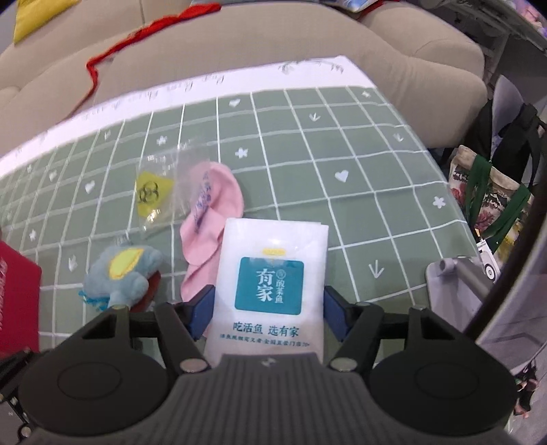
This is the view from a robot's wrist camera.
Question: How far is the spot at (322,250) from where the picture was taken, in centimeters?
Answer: 14.9 centimeters

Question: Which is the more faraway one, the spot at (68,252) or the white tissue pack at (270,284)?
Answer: The spot at (68,252)

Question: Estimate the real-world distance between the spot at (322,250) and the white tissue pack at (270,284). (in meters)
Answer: 0.037 meters

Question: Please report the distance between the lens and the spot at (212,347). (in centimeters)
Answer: 13.1 centimeters

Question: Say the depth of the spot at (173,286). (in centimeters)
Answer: 18.8 centimeters

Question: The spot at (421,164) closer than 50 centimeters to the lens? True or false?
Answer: True

